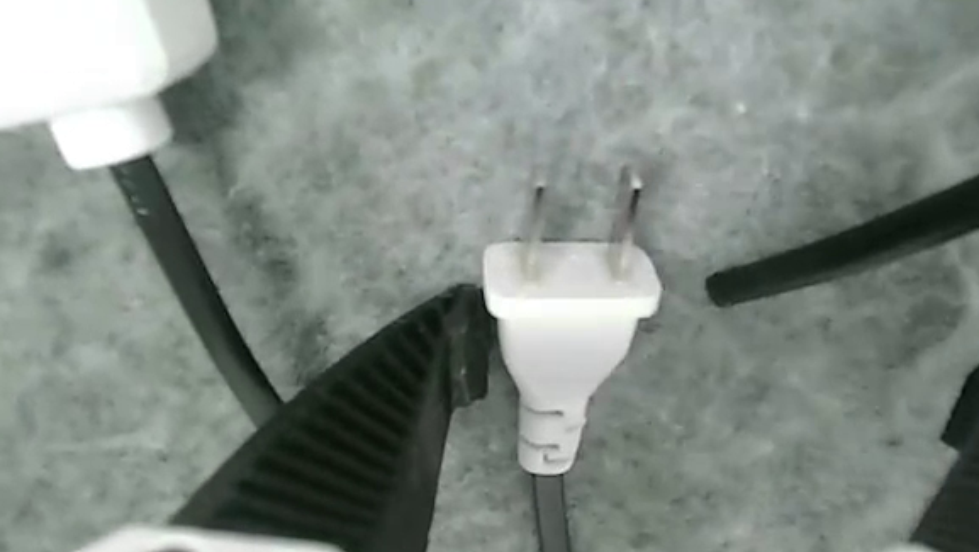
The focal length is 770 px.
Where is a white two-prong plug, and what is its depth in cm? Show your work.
Pixel: (567, 301)
Edges: (500, 338), (658, 307)
Size in pixels = sqrt((658 - 500)**2 + (338 - 307)**2) = 161 px
True size ~ 2.3 cm
Depth = focal length * true size / size in pixels = 770 * 2.3 / 161 = 11.0 cm
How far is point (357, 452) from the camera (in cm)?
9.0
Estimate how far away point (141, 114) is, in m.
0.092
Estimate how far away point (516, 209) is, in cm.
11.3
